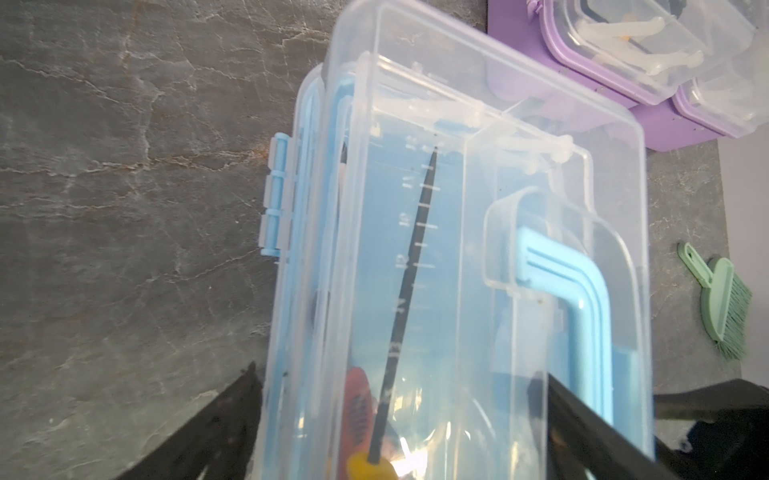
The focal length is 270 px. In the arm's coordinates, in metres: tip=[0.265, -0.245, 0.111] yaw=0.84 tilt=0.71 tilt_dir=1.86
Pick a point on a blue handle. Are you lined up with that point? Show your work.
Blue handle: at (554, 269)
Where the gripper would land if lowered straight down: (327, 332)
Error right in the image: about 0.036 m
Error up in the image: about 0.039 m
Image right, in the arm's axes = (cos(yaw), sin(yaw)) = (cos(0.84), sin(0.84)) = (0.667, 0.745)
Image up, in the arm's axes = (-sin(yaw), cos(yaw)) = (-0.745, 0.667)
Move = error right * image right + error up * image up = 0.036 * (0.667, 0.745) + 0.039 * (-0.745, 0.667) = (-0.005, 0.053) m
Goal = tip + move = (0.265, -0.245) + (-0.005, 0.053) = (0.260, -0.192) m
Distance to move = sqrt((-0.005)^2 + 0.053^2) = 0.053 m
Lined up (within 0.02 m)? 0.053 >= 0.02, so no
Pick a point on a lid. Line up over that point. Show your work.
Lid: at (642, 45)
Where the gripper would land if lowered straight down: (327, 332)
Error right in the image: about 0.207 m
Error up in the image: about 0.194 m
Image right, in the arm's axes = (cos(yaw), sin(yaw)) = (cos(0.84), sin(0.84)) = (0.667, 0.745)
Image up, in the arm's axes = (-sin(yaw), cos(yaw)) = (-0.745, 0.667)
Move = error right * image right + error up * image up = 0.207 * (0.667, 0.745) + 0.194 * (-0.745, 0.667) = (-0.006, 0.284) m
Goal = tip + move = (0.265, -0.245) + (-0.006, 0.284) = (0.259, 0.039) m
Distance to move = sqrt((-0.006)^2 + 0.284^2) = 0.284 m
Lined up before moving (within 0.02 m)? 0.284 >= 0.02, so no
